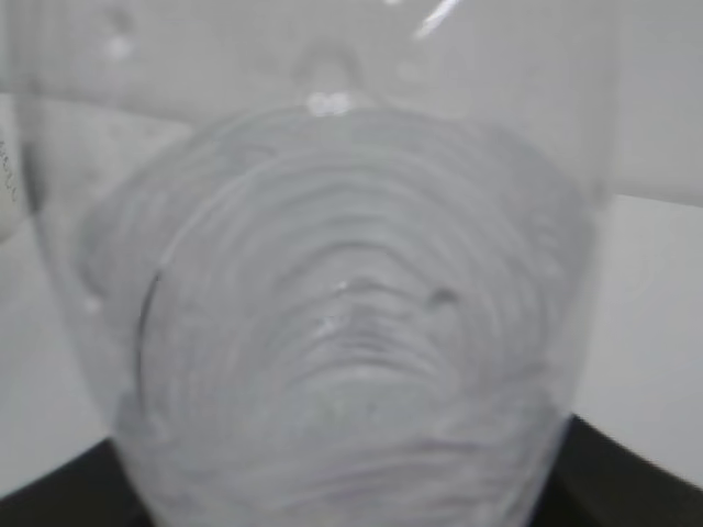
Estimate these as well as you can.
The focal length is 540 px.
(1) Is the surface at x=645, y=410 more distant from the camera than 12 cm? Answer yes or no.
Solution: yes
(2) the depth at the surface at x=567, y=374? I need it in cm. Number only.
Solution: 30.0
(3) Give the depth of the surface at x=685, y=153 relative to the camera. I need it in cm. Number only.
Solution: 41.9
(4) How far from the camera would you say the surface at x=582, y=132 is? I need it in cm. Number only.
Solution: 41.7
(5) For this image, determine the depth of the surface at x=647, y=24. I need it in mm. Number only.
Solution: 379
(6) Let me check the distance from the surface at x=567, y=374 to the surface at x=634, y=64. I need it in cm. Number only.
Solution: 24.2
